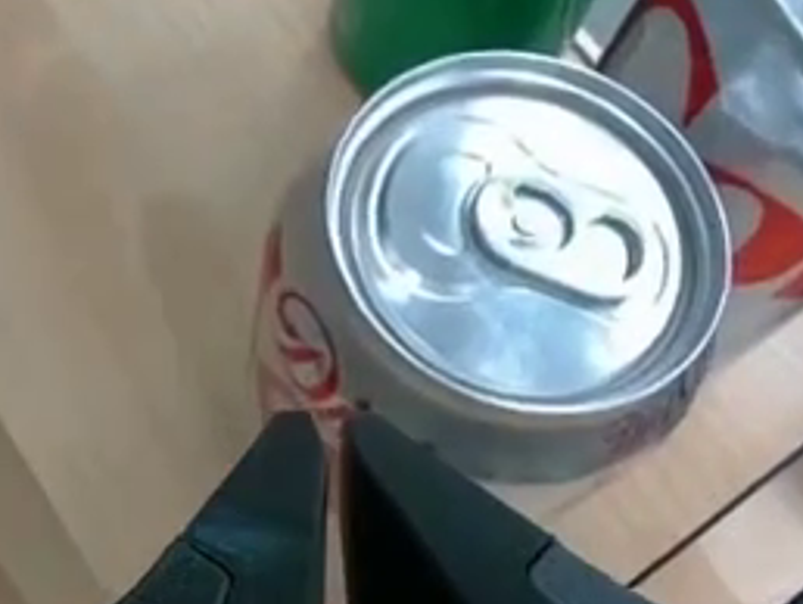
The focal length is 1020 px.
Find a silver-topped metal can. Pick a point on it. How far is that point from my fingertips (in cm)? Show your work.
Where the fingertips would meet: at (356, 466), depth ≈ 10.9 cm
Silver-topped metal can: at (499, 253), depth ≈ 13.0 cm
Ahead = object depth - fingertip depth = 13.0 - 10.9 = 2.1 cm
Right of the fingertips ≈ 2.0 cm
Down from the fingertips ≈ -2.4 cm
Straight-line distance = √(ahead² + right² + down²) = √(2.1² + 2.0² + (-2.4)²) = 3.8 cm
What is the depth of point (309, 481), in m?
0.086
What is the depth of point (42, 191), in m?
0.269
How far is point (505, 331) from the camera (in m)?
0.127
